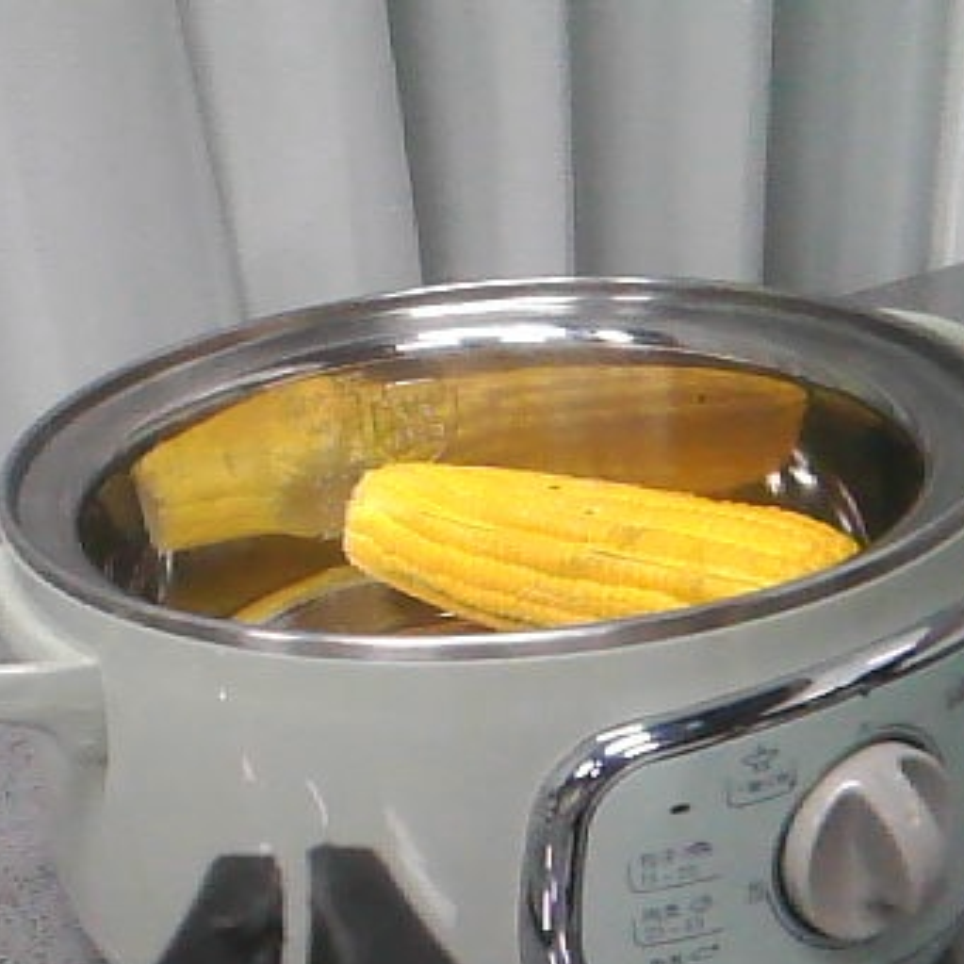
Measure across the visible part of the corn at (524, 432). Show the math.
True size ≈ 19.2 cm
Opposite edges: (133, 477), (805, 400)
Apparent size = √((805 − 133)² + (477 − 400)²) = 676 px
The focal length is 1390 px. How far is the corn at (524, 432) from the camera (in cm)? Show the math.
Depth = focal length × true size / apparent size = 1390 × 19.2 / 676 = 39.5 cm
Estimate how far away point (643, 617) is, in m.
0.252
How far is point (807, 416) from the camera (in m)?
0.391
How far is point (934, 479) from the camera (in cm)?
32.0
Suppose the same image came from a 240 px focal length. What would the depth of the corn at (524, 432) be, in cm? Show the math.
Depth = focal length × true size / apparent size = 240 × 19.2 / 676 = 6.8 cm
